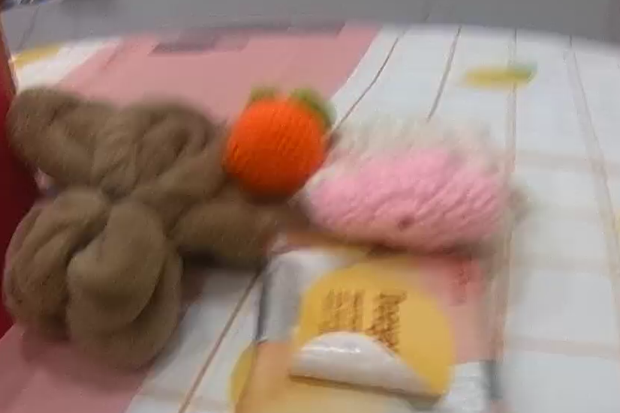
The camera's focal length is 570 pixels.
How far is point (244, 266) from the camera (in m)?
0.225
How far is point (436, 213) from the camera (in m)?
0.196
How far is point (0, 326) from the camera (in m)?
0.195
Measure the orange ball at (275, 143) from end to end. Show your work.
Physical size: about 4.1 cm
Endpoints: (240, 183), (308, 109)
Size in pixels = sqrt((308 - 240)^2 + (183 - 109)^2) = 100 px
